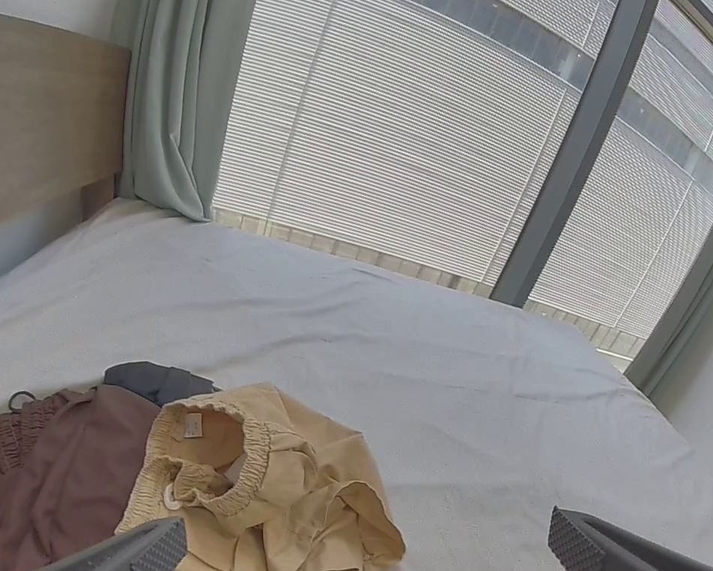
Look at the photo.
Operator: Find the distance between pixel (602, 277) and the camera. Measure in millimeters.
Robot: 1662 millimeters
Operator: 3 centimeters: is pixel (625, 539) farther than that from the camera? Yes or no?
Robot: Yes
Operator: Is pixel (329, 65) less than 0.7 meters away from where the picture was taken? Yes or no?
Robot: No
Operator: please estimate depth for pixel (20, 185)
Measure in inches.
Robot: 25.7 inches
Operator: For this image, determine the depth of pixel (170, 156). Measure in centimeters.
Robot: 109.9 centimeters
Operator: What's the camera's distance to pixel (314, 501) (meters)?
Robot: 0.410 meters
